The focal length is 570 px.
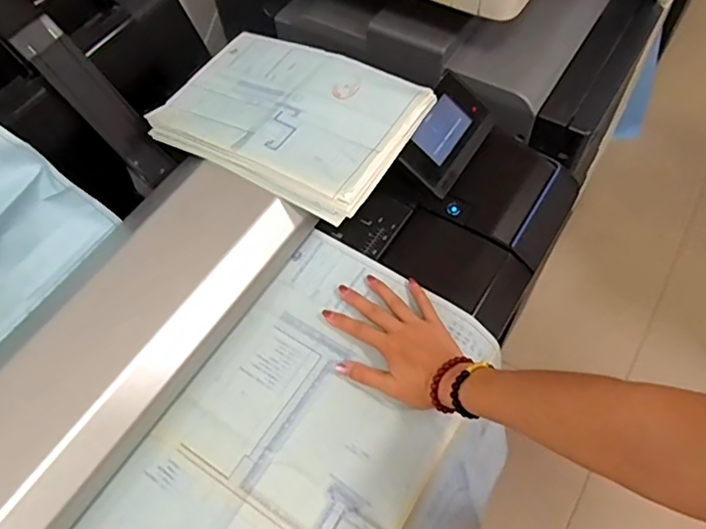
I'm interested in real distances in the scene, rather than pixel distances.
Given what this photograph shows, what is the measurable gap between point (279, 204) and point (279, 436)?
266 millimetres

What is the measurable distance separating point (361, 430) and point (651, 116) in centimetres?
186.1

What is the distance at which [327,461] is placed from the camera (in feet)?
1.928

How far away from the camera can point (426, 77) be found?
0.957 meters

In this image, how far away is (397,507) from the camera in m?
0.588

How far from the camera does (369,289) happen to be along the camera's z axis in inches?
27.19

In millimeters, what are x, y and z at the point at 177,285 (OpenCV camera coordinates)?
(-231, 28, 755)

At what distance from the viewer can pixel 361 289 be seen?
692 mm

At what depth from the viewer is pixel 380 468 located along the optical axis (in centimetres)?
59.4

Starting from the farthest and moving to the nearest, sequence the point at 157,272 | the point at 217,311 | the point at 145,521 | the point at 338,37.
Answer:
the point at 338,37 → the point at 157,272 → the point at 217,311 → the point at 145,521

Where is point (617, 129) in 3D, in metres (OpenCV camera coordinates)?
(0.912, -0.465, 1.981)

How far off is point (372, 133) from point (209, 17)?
0.724m

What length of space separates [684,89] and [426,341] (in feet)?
6.365

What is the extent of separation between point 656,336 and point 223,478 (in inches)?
62.36

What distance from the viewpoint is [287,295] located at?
69.3 centimetres

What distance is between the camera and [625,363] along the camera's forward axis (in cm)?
171.8

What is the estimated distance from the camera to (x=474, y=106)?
30.78 inches

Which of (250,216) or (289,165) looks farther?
(250,216)

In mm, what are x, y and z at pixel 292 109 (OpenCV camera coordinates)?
(-76, -194, 721)

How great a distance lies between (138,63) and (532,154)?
1.890 feet

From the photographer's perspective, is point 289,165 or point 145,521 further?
point 289,165

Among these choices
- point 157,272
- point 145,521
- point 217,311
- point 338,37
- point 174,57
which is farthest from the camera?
point 338,37

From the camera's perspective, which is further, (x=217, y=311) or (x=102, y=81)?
(x=102, y=81)
